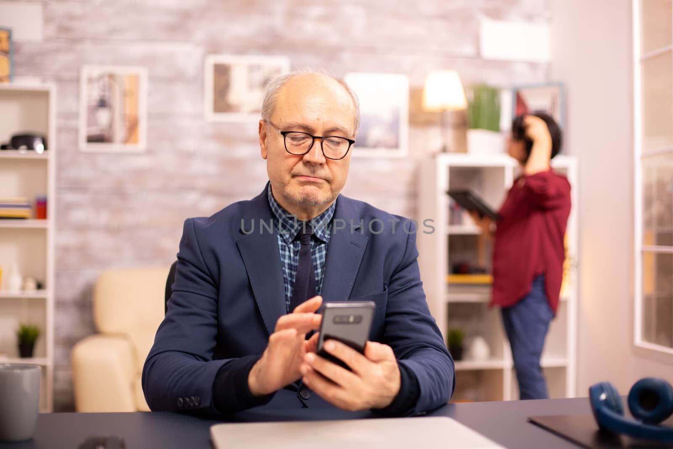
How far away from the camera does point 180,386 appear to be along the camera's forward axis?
111cm

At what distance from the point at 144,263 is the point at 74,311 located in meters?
0.48

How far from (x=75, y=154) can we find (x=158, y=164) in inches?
18.3

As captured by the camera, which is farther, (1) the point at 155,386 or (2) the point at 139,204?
(2) the point at 139,204

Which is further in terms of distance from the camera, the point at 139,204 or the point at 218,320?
the point at 139,204

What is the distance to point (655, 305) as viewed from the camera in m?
3.03

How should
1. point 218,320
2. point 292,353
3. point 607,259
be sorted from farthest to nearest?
point 607,259, point 218,320, point 292,353

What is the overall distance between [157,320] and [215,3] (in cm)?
188

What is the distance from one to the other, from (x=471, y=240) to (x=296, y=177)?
2.72 m

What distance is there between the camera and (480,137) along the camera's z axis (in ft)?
12.6

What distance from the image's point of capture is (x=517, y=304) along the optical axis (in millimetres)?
3066

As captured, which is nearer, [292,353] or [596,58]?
[292,353]

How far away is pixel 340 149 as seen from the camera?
150cm

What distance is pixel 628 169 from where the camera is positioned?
3.29 m

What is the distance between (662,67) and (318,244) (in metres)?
2.29

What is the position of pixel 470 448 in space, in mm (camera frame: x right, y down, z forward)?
(186, 309, 873)

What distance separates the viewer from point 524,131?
10.2 feet

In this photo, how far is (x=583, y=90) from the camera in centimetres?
377

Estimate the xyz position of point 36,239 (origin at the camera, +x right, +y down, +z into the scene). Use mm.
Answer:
(-1697, 86, 3578)

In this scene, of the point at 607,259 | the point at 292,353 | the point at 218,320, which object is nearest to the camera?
the point at 292,353

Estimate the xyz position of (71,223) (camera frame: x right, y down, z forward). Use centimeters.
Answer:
(-153, 0, 365)

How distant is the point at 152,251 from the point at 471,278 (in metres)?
1.88

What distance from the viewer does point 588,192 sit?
365 cm
